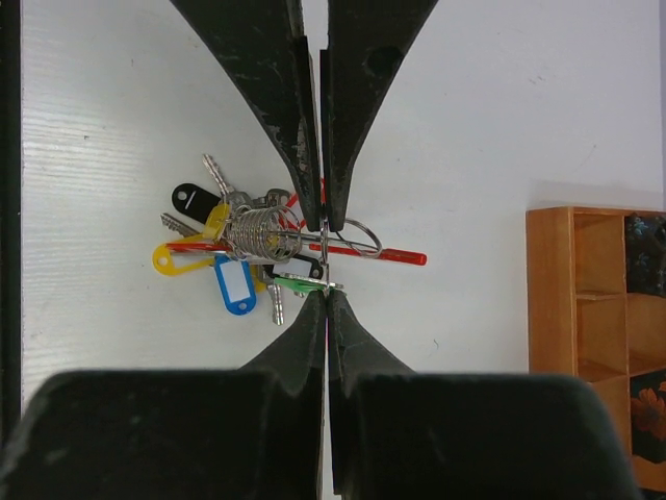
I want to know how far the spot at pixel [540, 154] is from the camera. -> 43.2cm.
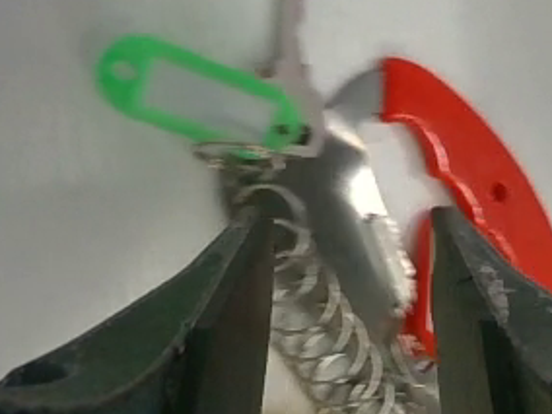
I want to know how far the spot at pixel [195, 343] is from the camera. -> 8.7cm.
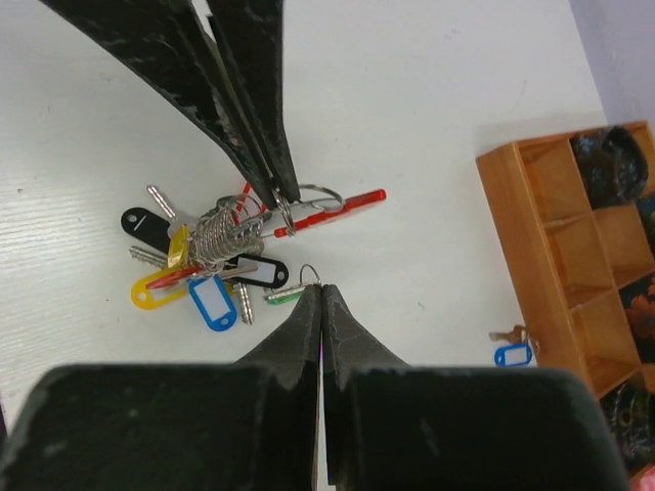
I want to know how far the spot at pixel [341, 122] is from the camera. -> 35.6cm.
